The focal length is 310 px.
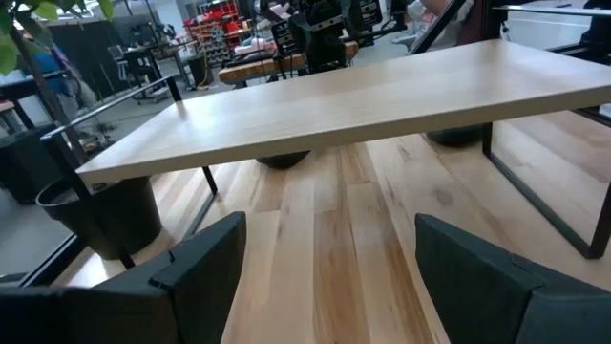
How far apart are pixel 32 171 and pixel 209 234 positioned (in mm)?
3523

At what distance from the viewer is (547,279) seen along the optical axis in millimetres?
63

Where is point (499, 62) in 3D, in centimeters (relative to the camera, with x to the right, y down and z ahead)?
(16.2, -9.4, 25.8)

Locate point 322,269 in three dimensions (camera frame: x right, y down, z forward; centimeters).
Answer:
(1.4, 9.3, 30.1)

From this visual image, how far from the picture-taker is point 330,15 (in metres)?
0.496

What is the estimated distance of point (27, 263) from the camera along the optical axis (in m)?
1.934

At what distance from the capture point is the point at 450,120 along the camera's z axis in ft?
0.653

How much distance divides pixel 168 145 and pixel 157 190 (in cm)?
31.1

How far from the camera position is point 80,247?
411mm

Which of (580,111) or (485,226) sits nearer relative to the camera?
(485,226)

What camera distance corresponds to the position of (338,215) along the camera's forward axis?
1.212 ft

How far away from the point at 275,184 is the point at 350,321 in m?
0.252

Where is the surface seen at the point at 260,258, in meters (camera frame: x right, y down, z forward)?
(-0.051, 0.090, 0.332)

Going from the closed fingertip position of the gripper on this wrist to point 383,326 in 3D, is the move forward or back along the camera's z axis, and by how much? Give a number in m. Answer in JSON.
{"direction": "forward", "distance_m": 0.128}

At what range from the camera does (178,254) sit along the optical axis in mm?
72

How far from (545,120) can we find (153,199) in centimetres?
57.5

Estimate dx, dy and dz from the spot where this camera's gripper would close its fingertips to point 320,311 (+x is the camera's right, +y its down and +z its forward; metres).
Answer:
(0.001, 0.097, 0.151)

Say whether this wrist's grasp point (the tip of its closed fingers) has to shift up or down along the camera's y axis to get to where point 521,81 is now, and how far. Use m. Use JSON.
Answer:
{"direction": "up", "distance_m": 0.083}

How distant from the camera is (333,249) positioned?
0.321 meters

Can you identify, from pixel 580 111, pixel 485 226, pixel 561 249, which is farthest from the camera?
pixel 580 111

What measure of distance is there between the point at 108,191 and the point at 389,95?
0.990 feet

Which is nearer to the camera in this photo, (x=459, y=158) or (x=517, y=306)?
(x=517, y=306)

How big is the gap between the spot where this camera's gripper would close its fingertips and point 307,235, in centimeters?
24.5

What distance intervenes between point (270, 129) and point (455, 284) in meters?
0.181

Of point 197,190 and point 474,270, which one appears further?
point 197,190

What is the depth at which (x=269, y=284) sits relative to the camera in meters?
0.299

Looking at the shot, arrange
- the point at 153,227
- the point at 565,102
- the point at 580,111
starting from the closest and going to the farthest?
1. the point at 565,102
2. the point at 153,227
3. the point at 580,111
